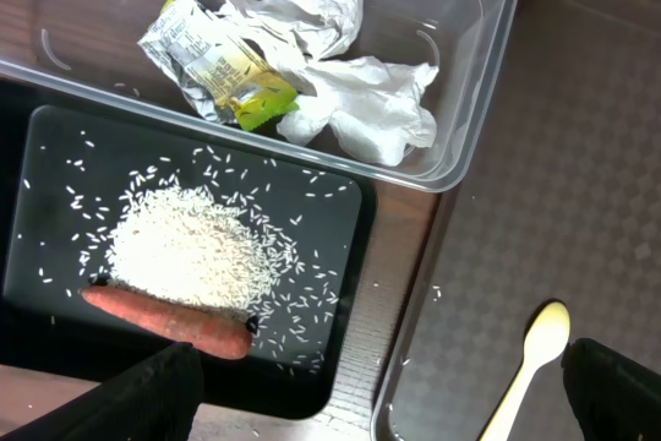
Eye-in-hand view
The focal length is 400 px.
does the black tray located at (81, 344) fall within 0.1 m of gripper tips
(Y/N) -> N
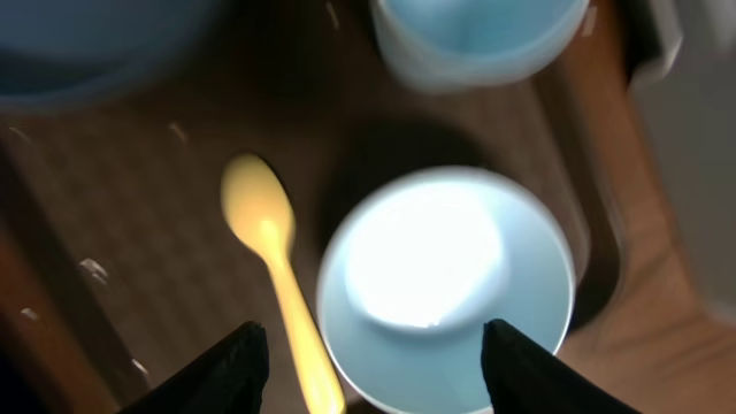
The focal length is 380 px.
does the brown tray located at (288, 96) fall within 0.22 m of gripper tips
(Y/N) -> Y
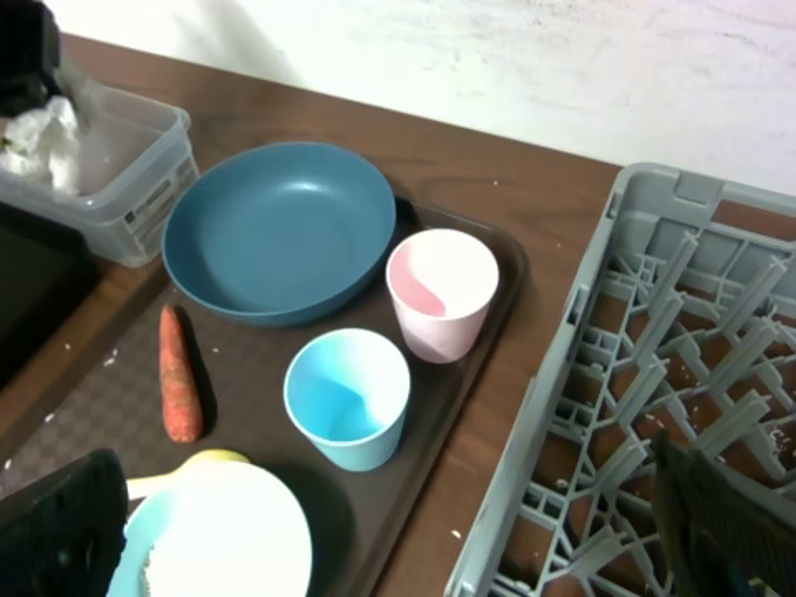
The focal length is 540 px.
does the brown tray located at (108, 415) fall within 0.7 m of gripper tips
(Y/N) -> Y
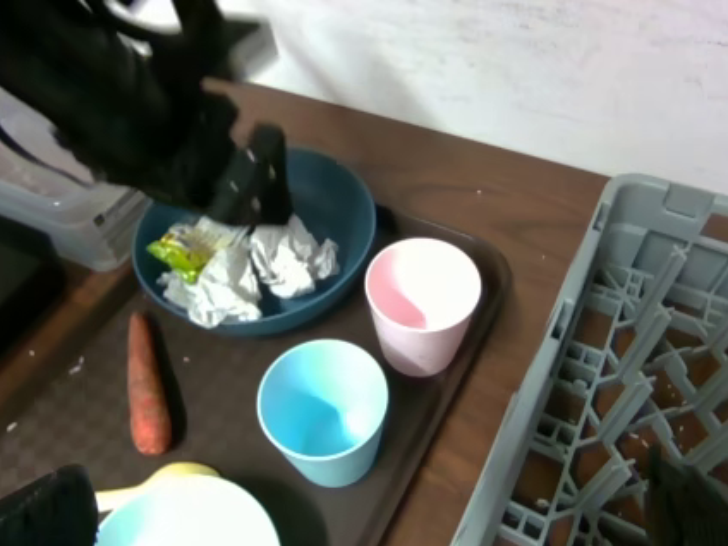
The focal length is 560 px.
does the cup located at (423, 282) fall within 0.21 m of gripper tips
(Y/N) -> N
